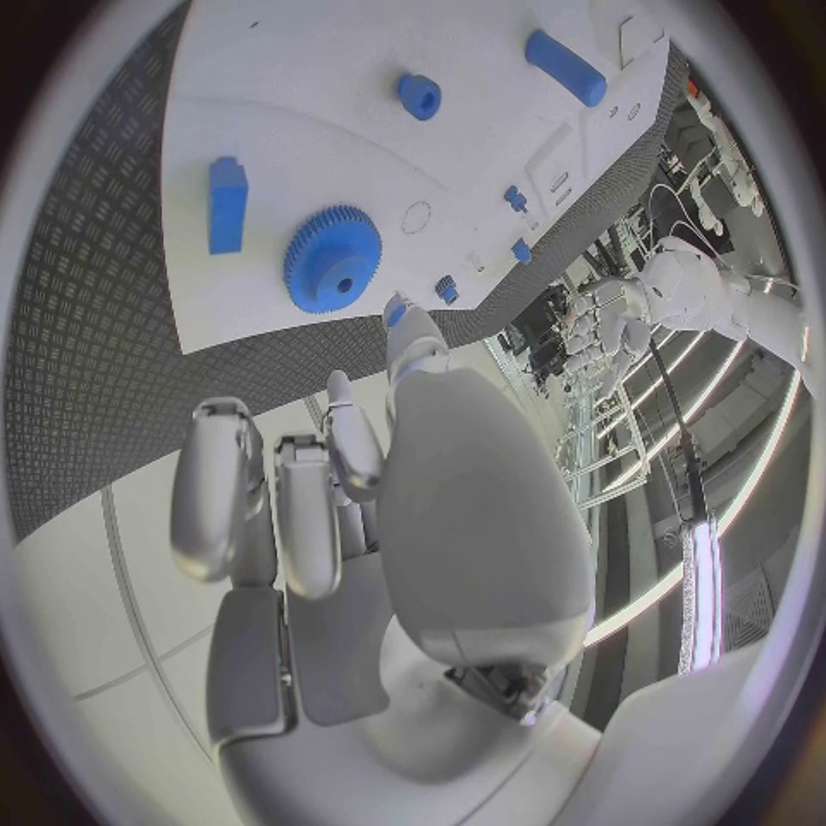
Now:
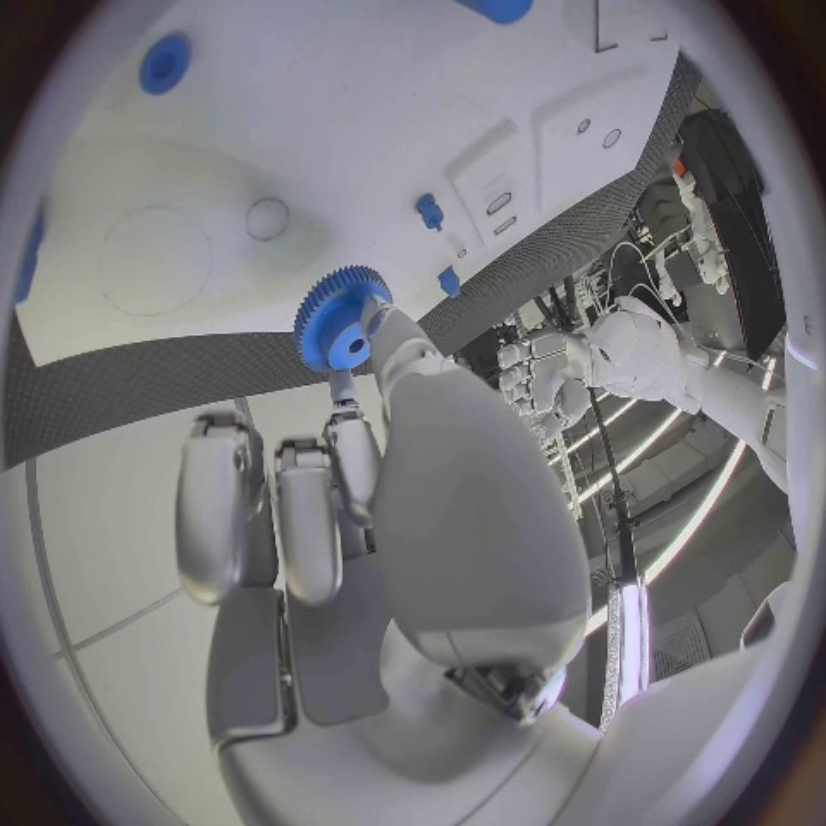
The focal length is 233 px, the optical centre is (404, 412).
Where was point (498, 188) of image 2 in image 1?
[559, 171]
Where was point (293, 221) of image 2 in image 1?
[431, 217]
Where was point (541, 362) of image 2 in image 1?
[604, 308]
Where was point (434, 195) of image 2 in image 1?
[516, 186]
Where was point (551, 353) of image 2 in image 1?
[611, 299]
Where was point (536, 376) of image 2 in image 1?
[601, 321]
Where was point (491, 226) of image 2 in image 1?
[553, 200]
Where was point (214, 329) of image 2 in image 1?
[355, 312]
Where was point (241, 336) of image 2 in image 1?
[370, 319]
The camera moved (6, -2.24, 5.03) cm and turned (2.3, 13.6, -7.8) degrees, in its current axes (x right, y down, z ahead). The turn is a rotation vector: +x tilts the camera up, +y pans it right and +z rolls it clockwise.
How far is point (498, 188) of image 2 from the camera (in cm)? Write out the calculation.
Same point in image 1: (559, 171)
Lens distortion: too large to triangulate
Estimated depth: about 13.6 cm
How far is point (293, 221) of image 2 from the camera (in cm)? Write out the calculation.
Same point in image 1: (431, 217)
Lens distortion: too large to triangulate
Estimated depth: about 10.3 cm
